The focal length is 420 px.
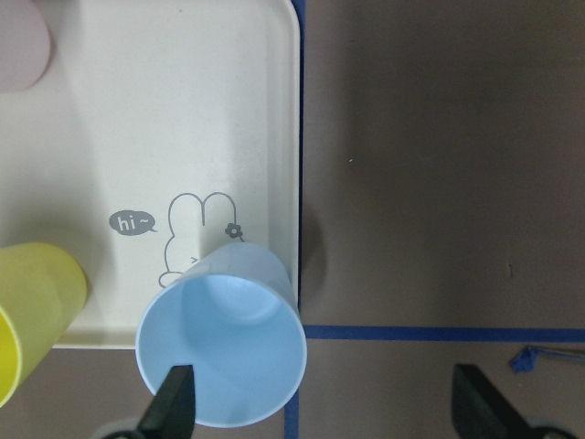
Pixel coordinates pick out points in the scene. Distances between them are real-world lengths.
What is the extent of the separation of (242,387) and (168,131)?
150 millimetres

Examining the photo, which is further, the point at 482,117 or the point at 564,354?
the point at 564,354

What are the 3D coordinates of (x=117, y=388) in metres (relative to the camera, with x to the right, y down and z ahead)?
(-0.122, 0.115, 0.292)

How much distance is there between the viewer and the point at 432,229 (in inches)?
10.42

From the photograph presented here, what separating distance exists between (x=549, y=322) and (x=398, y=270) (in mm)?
108

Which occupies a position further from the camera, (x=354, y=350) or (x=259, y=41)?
(x=354, y=350)

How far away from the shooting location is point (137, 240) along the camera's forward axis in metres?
0.266

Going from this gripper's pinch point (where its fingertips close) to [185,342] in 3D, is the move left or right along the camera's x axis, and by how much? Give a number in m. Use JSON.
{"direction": "left", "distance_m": 0.072}

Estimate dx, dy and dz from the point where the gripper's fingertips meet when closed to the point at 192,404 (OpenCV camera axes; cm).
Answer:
(-4.7, 0.5, -1.7)

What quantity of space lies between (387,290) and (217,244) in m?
0.113

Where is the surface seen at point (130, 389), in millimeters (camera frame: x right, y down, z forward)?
(-114, 116, 292)

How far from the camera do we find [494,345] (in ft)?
0.928

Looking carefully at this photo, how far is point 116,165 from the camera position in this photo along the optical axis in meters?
0.255

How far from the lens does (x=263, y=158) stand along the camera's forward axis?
253 millimetres

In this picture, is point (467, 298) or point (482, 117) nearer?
point (482, 117)

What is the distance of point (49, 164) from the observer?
0.255 metres

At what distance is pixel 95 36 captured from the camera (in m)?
0.238

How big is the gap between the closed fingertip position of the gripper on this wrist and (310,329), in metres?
0.123

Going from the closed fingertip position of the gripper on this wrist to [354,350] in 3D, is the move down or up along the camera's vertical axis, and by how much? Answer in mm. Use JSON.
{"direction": "down", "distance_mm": 29}

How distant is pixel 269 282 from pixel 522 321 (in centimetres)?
18.7

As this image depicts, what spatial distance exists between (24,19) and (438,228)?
254mm

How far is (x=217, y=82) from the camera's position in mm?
244

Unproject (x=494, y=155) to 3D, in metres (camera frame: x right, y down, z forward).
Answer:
(0.120, -0.040, 0.254)

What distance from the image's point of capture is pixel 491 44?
0.786 ft

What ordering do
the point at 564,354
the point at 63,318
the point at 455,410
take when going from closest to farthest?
the point at 455,410, the point at 63,318, the point at 564,354

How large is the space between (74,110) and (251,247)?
0.131 m

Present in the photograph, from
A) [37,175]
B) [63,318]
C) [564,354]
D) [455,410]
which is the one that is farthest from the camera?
[564,354]
